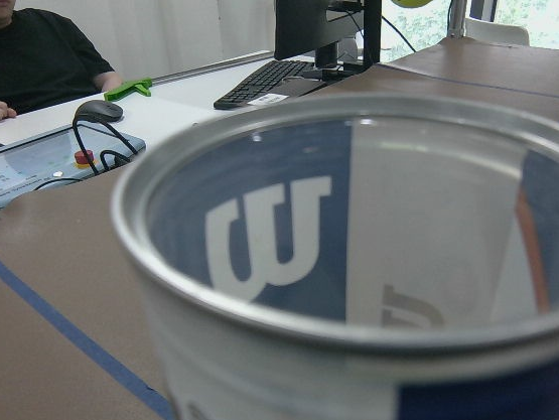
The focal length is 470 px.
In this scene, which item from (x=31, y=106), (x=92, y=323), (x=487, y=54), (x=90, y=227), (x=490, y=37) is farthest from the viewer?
(x=490, y=37)

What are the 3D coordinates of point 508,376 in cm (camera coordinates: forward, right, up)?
(8.5, 4.3, -3.1)

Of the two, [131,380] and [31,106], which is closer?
[131,380]

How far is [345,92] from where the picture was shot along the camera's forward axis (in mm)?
840

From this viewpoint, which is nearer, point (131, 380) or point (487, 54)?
point (131, 380)

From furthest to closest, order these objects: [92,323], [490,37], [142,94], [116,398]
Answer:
[490,37] > [142,94] > [92,323] > [116,398]

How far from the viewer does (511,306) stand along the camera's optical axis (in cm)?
16.0

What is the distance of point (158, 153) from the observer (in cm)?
14.6

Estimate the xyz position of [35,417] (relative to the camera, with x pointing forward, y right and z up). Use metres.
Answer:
(0.282, -0.146, -0.125)

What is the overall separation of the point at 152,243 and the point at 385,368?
7.2cm

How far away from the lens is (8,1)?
4.424 feet

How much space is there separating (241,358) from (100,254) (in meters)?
0.37

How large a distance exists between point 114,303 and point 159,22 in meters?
2.33

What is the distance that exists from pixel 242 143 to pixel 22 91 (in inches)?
57.77

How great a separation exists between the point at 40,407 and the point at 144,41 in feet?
7.85

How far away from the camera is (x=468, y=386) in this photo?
82mm

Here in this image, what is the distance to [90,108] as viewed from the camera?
1.07m

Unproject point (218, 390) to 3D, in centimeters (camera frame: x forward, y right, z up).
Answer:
(9.8, -1.3, -3.8)

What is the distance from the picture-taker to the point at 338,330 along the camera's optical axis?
0.266 feet

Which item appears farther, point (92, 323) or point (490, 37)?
point (490, 37)

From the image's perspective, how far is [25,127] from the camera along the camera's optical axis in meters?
1.06

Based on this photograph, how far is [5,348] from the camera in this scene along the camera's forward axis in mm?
333

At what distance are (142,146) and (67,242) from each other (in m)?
0.44
